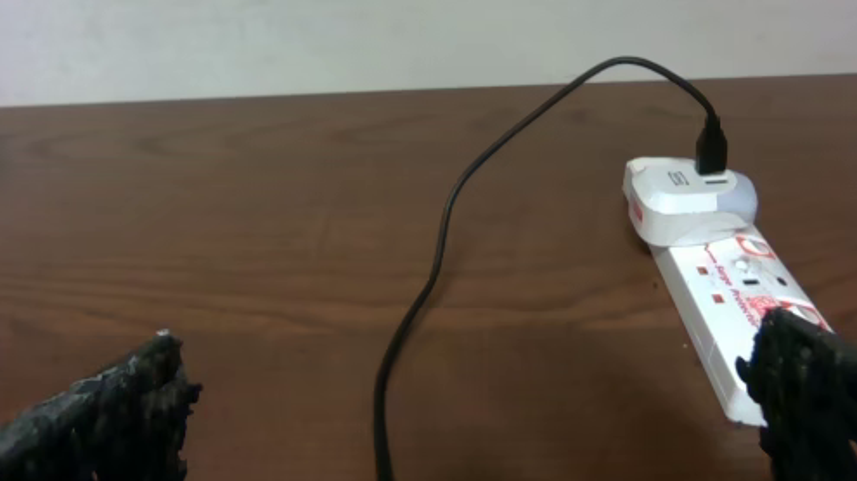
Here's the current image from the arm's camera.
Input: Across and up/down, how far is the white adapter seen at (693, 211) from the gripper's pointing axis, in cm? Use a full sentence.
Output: The in-plane displacement from the gripper axis to the white adapter seen at (693, 211) amounts to 13.8cm to the right and 8.3cm down.
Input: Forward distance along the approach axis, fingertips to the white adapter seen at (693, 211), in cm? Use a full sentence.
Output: For the fingertips to be even with the white adapter seen at (693, 211), the arm must advance 21.4cm.
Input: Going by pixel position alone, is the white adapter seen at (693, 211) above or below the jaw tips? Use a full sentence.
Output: In the picture, the white adapter seen at (693, 211) is above the jaw tips.
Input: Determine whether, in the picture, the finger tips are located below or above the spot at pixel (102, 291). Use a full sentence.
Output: In the picture, the finger tips are below the spot at pixel (102, 291).
